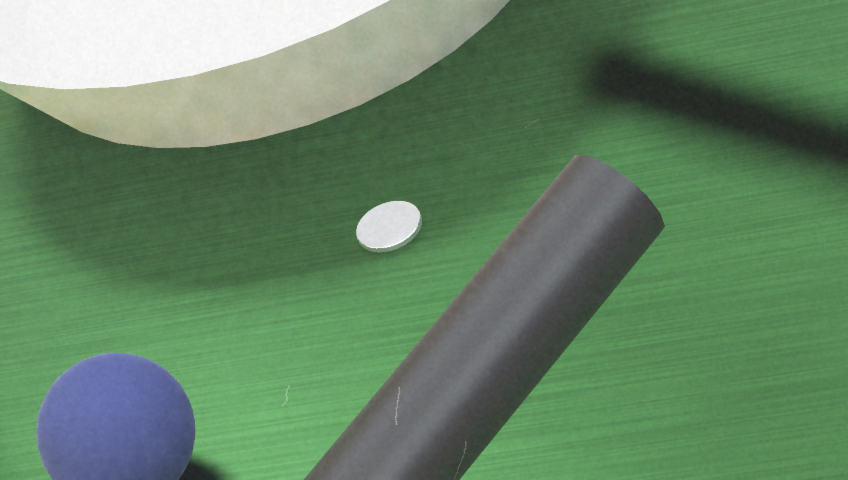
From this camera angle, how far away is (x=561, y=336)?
15.11 inches

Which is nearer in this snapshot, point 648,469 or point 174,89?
point 648,469

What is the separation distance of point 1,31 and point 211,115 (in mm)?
120

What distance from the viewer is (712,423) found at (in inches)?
19.88

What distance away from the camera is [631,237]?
388 mm

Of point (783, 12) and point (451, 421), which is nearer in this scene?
point (451, 421)

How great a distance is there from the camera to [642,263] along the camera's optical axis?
0.552 meters

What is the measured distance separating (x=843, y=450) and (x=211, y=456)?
164mm

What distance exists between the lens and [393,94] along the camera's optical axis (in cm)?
63.8

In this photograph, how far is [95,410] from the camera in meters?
0.518

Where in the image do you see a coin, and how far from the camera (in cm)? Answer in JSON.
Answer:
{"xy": [389, 226], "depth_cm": 59.1}

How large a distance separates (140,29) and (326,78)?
0.352 feet

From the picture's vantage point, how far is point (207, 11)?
695mm

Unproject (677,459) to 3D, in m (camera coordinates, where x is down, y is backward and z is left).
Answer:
(0.052, -0.500, -0.060)

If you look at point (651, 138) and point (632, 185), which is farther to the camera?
point (651, 138)

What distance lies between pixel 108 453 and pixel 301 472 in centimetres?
5.0

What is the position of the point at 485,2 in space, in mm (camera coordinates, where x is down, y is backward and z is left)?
(-71, -637, -19)

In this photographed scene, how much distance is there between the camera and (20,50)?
70.8 cm
